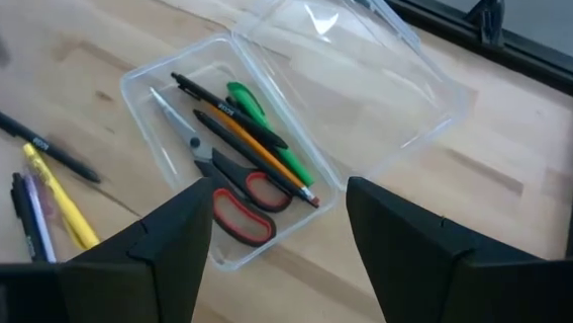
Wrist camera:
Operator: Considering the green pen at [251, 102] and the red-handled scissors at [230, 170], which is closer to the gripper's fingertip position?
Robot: red-handled scissors
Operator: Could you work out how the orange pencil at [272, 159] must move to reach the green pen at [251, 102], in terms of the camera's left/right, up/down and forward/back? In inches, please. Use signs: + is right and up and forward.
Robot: (-0.8, +2.3, +1.0)
